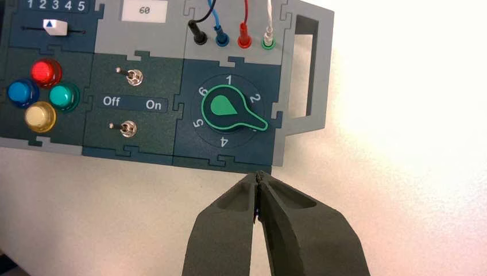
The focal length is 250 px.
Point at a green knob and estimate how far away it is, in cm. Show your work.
Location: (222, 108)
Endpoints: (234, 128), (235, 87)
Size in pixels = sqrt((235 - 234)^2 + (128 - 87)^2) = 41 px
True size ≈ 3.9 cm
Distance = focal length * true size / size in pixels = 250 * 3.9 / 41 = 23.8 cm
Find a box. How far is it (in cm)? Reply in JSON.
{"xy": [132, 155], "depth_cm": 25.2}
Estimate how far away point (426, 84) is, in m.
0.313
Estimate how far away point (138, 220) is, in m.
0.339
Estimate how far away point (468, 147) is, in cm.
30.9
